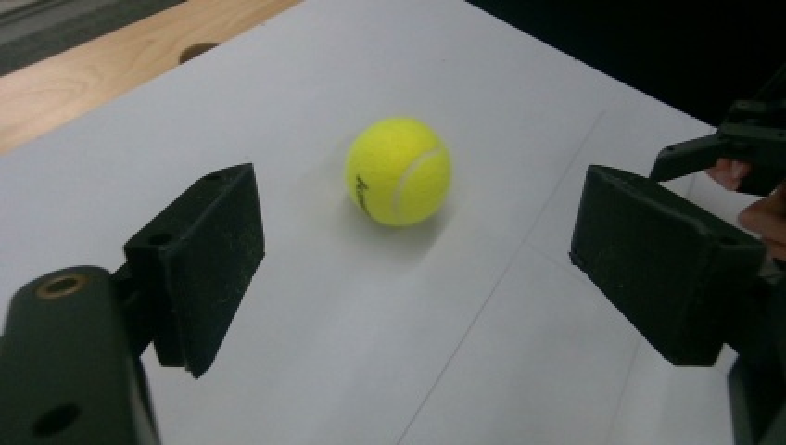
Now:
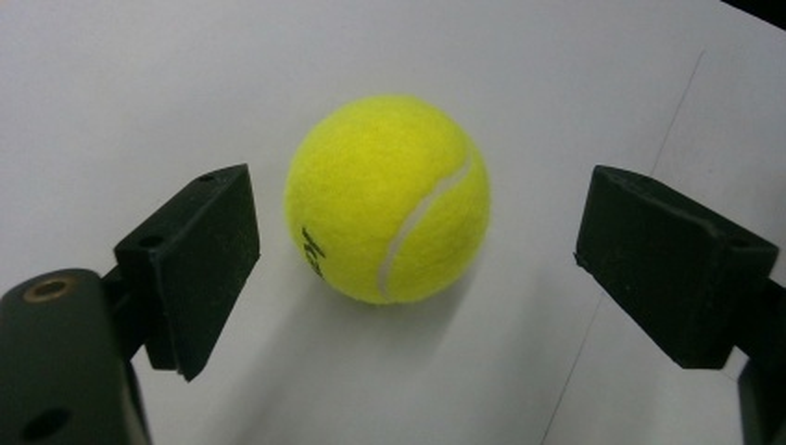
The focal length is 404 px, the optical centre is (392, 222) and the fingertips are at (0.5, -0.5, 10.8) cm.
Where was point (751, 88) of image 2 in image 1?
[634, 135]
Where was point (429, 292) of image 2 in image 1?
[420, 214]
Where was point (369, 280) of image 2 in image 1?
[389, 201]
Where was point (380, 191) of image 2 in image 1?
[396, 154]
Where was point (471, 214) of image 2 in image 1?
[440, 171]
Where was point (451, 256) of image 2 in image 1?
[431, 190]
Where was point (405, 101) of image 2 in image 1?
[408, 119]
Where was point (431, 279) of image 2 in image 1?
[421, 202]
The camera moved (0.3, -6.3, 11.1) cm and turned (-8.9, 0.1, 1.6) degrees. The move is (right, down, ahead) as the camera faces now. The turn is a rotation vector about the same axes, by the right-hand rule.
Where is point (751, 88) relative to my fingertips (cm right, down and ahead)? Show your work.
In image 1: (634, 135)
Lens distortion: small
Without the rotation = (634, 135) rotated by (8.9, -0.1, -1.6) degrees = (641, 59)
Parallax in x = 641 - 751 = -110 px
Pixels from centre = 641 - 392 = 249 px
Depth = (focal length * move right - pixels from centre * move ahead) / parallax = (404 * 0.3 - 249 * 11.1) / (-110) = (121.2 - 2763.9) / (-110) = -2642.7 / (-110) = 24.0 cm
Right of the camera: about 21.6 cm
Down from the camera: about -8.1 cm
From the fingertips = (right, down, depth) - fingertips = (21.6, -8.1, 24.0) - (0.5, -0.5, 10.8) = (21.1, -7.6, 13.2) cm
Would closing now pinch that exact spot? no
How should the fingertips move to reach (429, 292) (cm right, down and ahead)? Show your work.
In image 1: (420, 214)
Lens distortion: small
Without the rotation = (420, 214) rotated by (8.9, -0.1, -1.6) degrees = (419, 150)
Parallax in y = 150 - 292 = -142 px
Pixels from centre = 150 - 222 = -72 px
Depth = (focal length * move down - pixels from centre * move ahead) / parallax = (404 * (-6.3) - (-72) * 11.1) / (-142) = (-2545.2 - (-799.2)) / (-142) = -1746 / (-142) = 12.3 cm
Right of the camera = (x - centre x) * depth / focal length = (429 - 392) * 12.3 / 404 = 1.1 cm
Down from the camera = (y - centre y) * depth / focal length = (292 - 222) * 12.3 / 404 = 2.1 cm
From the fingertips = (right, down, depth) - fingertips = (1.1, 2.1, 12.3) - (0.5, -0.5, 10.8) = (0.6, 2.6, 1.5) cm
Would closing now pinch that exact spot? no
